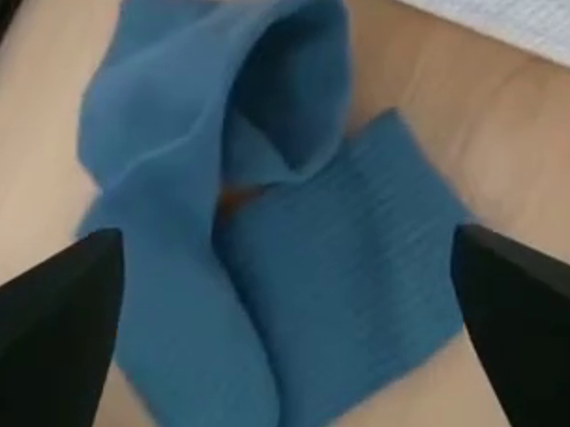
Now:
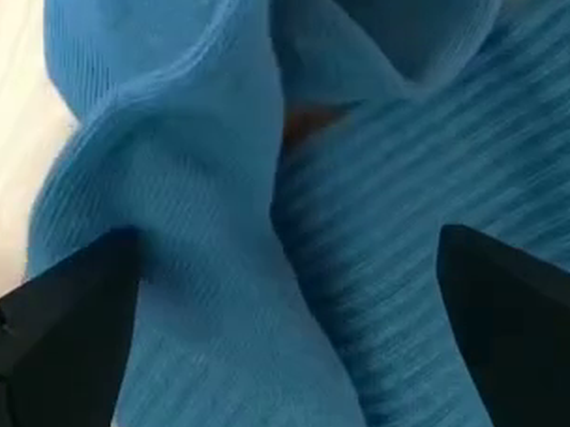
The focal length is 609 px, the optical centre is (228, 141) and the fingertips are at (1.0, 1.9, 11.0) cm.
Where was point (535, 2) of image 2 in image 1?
[363, 138]
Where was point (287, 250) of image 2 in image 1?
[225, 265]
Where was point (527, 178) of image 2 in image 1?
[362, 234]
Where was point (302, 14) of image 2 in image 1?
[237, 130]
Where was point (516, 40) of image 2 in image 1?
[354, 157]
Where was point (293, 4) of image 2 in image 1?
[232, 125]
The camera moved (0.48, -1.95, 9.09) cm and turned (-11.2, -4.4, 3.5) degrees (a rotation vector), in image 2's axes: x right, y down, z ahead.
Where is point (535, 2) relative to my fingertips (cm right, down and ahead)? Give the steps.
Match in image 1: (363, 138)
Lens distortion: small
Without the rotation = (363, 138) rotated by (11.2, 4.4, -3.5) degrees = (413, 6)
Disparity in x = 413 - 535 = -122 px
Pixels from centre = 413 - 228 = 185 px
Depth = (focal length · move right - pixels from centre · move ahead) / disparity = (609 · 0.48 - 185 · 9.09) / (-122) = (292.32 - 1681.65) / (-122) = -1389.33 / (-122) = 11.4 cm
Right of the camera = (x - centre x) · depth / focal length = (535 - 228) · 11.4 / 609 = 5.7 cm
Down from the camera = (y - centre y) · depth / focal length = (2 - 141) · 11.4 / 609 = -2.6 cm
Offset = (right, down, depth) - fingertips = (5.7, -2.6, 11.4) - (1.0, 1.9, 11.0) = (4.7, -4.5, 0.4) cm
Between the fingers? no
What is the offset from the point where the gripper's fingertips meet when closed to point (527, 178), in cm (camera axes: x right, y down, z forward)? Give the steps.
Match in image 1: (362, 234)
Lens distortion: small
Without the rotation = (362, 234) rotated by (11.2, 4.4, -3.5) degrees = (412, 105)
Disparity in x = 412 - 527 = -115 px
Pixels from centre = 412 - 228 = 184 px
Depth = (focal length · move right - pixels from centre · move ahead) / disparity = (609 · 0.48 - 184 · 9.09) / (-115) = (292.32 - 1672.56) / (-115) = -1380.24 / (-115) = 12.0 cm
Right of the camera = (x - centre x) · depth / focal length = (527 - 228) · 12.0 / 609 = 5.9 cm
Down from the camera = (y - centre y) · depth / focal length = (178 - 141) · 12.0 / 609 = 0.7 cm
Offset = (right, down, depth) - fingertips = (5.9, 0.7, 12.0) - (1.0, 1.9, 11.0) = (4.9, -1.2, 1.0) cm
Between the fingers? maybe
